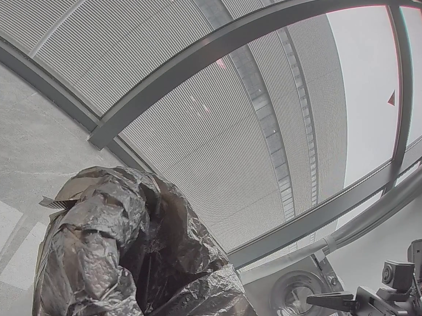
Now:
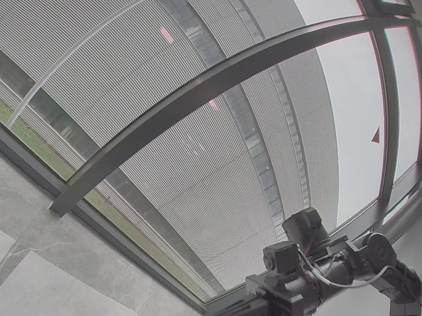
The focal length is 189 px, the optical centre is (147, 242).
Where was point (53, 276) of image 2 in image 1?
hidden
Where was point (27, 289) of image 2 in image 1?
hidden
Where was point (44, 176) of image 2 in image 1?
[80, 109]
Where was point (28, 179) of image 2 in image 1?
[63, 112]
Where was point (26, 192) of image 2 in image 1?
[64, 122]
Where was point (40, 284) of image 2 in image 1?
hidden
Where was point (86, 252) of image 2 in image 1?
hidden
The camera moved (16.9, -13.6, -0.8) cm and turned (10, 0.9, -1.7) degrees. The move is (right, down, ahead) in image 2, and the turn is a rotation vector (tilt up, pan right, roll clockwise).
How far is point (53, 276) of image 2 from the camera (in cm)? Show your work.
In image 1: hidden, so can't triangulate
Depth by eye ≈ 56.5 cm
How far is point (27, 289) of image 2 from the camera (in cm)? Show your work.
In image 1: hidden, so can't triangulate
Depth by eye ≈ 46.3 cm
